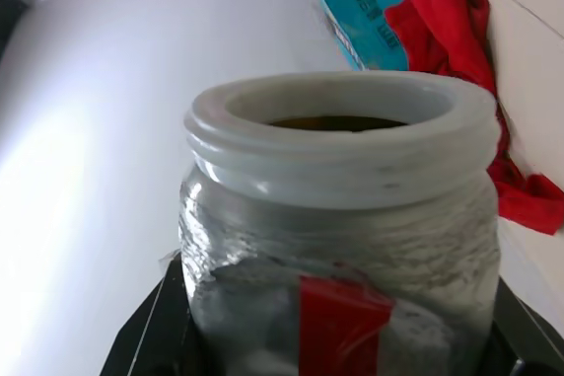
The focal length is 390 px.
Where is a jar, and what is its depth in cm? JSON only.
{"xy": [339, 250], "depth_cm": 5.4}
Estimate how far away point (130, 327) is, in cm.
6.5
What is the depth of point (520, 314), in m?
0.07
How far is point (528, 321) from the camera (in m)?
0.07
